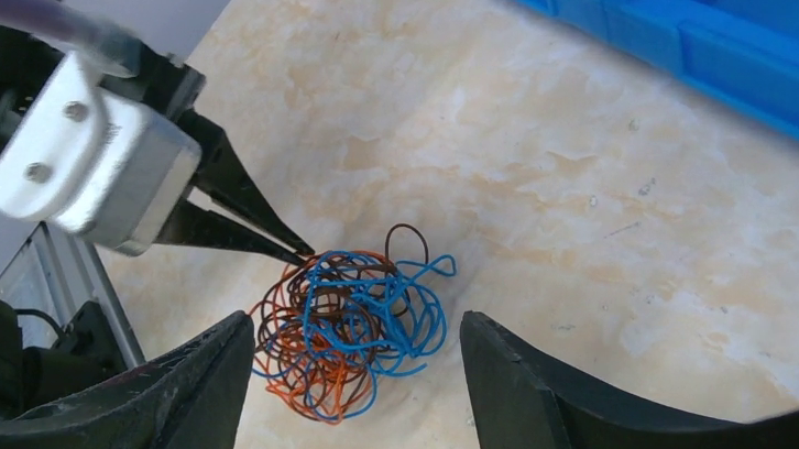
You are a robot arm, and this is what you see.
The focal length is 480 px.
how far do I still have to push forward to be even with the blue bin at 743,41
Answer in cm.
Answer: I'd say 10.2 cm.
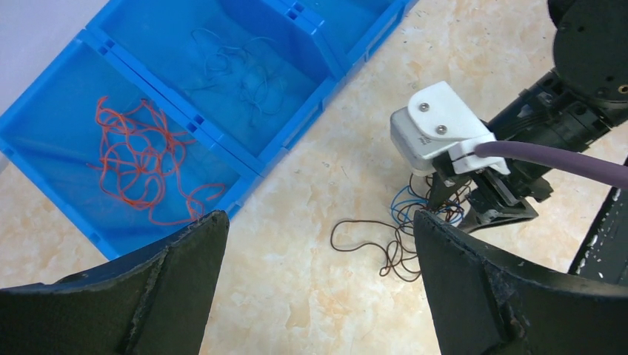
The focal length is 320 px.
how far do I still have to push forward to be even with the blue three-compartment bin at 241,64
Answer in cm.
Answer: I'd say 31.8 cm.
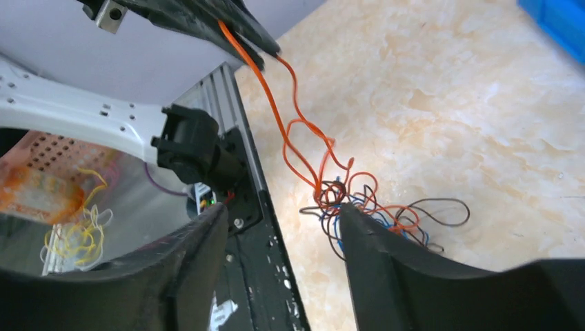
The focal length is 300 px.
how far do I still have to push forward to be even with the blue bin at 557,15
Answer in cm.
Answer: I'd say 22.1 cm.
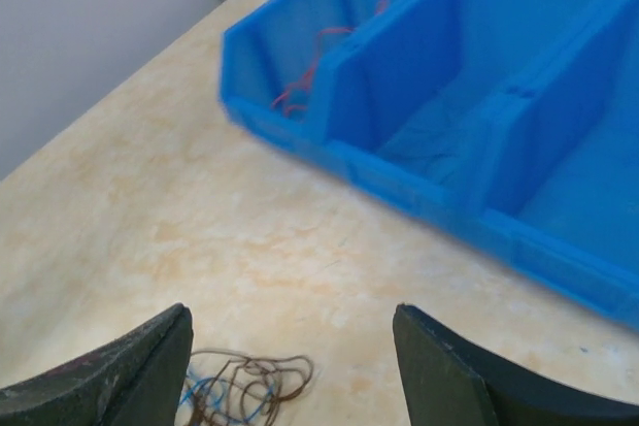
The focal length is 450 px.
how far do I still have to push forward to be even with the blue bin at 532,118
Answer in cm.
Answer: I'd say 17.2 cm.
